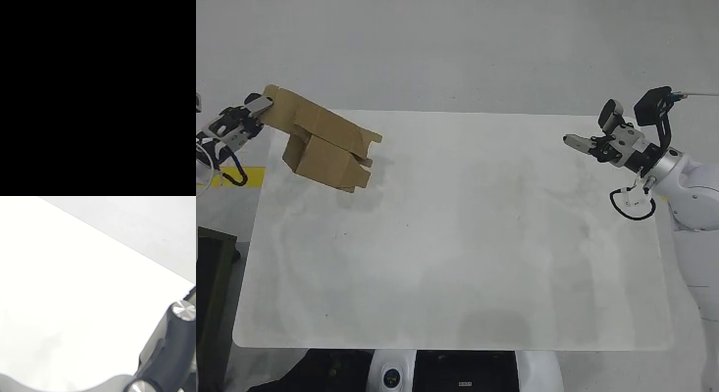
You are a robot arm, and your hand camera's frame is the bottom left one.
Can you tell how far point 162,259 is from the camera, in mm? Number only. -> 1055
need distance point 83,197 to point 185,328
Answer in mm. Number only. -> 1347
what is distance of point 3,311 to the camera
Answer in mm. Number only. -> 381
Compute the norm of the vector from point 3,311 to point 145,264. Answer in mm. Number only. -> 254
